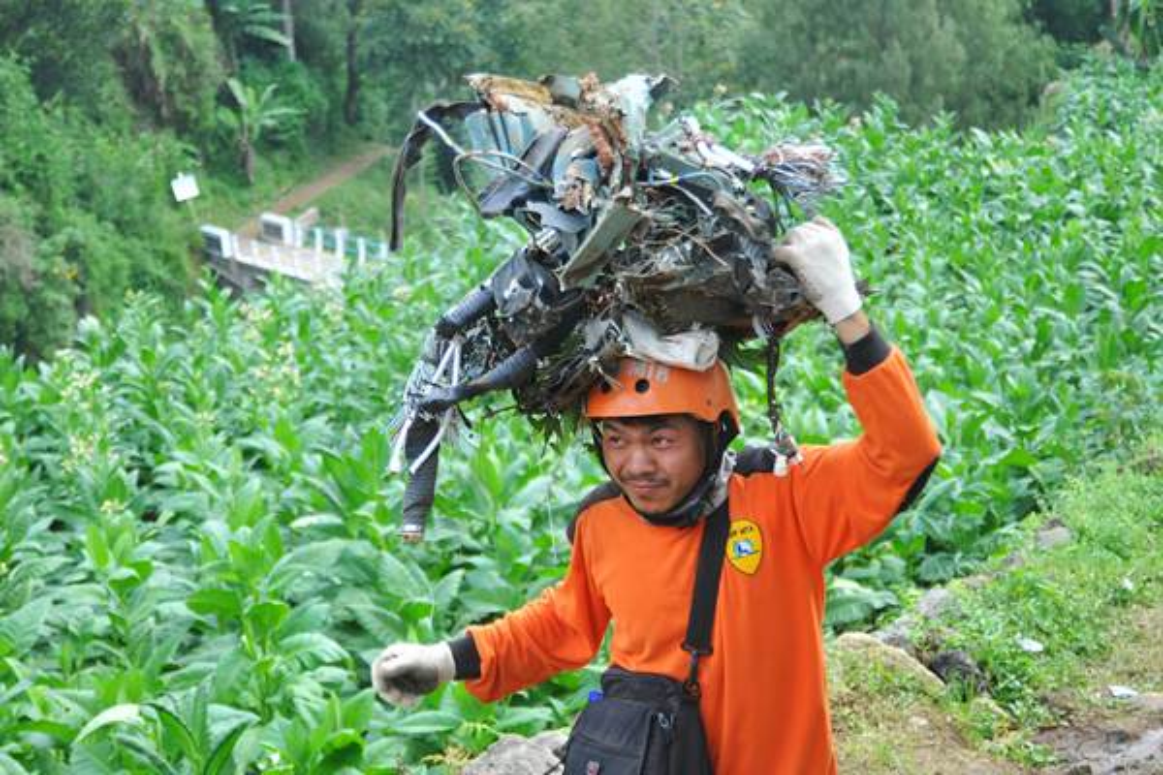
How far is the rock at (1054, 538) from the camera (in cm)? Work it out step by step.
Edges: (1035, 543), (1071, 532)
Real span ≈ 16.5 cm
Span in pixels = √((1071 − 1035)² + (543 − 532)²) = 38 px
Focal length ≈ 1590 px
Depth = focal length × real span / span in pixels = 1590 × 16.5 / 38 = 690.4 cm
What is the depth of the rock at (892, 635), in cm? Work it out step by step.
Edges: (871, 633), (913, 649)
Real span ≈ 16.4 cm
Span in pixels = √((913 − 871)² + (649 − 633)²) = 45 px
Depth = focal length × real span / span in pixels = 1590 × 16.4 / 45 = 579.5 cm
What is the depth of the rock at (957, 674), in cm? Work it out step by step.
Edges: (927, 661), (988, 683)
Real span ≈ 22.2 cm
Span in pixels = √((988 − 927)² + (683 − 661)²) = 65 px
Depth = focal length × real span / span in pixels = 1590 × 22.2 / 65 = 543.0 cm
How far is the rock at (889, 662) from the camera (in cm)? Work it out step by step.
Edges: (838, 636), (945, 689)
Real span ≈ 40.2 cm
Span in pixels = √((945 − 838)² + (689 − 636)²) = 119 px
Depth = focal length × real span / span in pixels = 1590 × 40.2 / 119 = 537.1 cm
